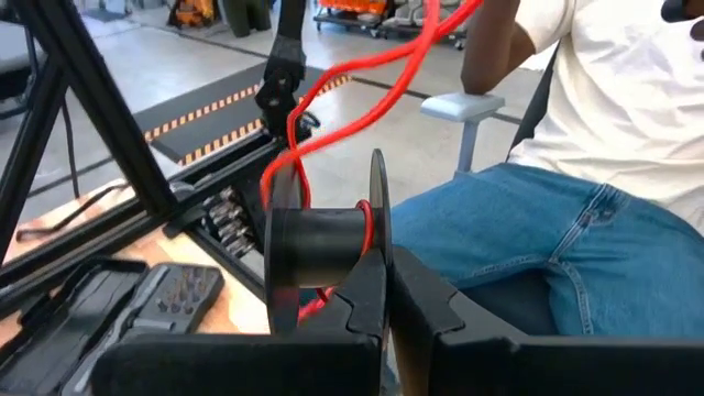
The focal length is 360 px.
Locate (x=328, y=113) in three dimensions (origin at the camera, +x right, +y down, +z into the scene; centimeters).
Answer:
(-17.8, -58.8, 239.3)

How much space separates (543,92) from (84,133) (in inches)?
109.89

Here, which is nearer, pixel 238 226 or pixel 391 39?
pixel 238 226

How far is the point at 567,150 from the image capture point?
68.2 cm

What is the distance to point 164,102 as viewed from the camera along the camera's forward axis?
2701 mm

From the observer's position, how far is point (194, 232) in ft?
1.60

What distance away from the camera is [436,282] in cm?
7.8

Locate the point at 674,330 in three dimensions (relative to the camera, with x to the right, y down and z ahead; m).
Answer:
(0.386, 0.156, 0.426)

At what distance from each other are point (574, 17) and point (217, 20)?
14.897 feet

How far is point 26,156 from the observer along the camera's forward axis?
36.6cm

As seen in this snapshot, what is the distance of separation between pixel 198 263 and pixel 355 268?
41.2 centimetres

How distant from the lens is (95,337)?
1.149 feet

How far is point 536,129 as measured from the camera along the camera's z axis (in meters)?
0.79

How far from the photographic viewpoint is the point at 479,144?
6.322ft

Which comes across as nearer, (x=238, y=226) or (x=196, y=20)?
(x=238, y=226)

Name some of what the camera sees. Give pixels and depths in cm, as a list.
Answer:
- small black reel [319,244]: 12.1 cm

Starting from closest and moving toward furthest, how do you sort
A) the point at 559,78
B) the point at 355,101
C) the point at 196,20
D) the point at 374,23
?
the point at 559,78, the point at 355,101, the point at 374,23, the point at 196,20

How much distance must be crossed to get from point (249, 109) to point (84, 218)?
6.934 feet
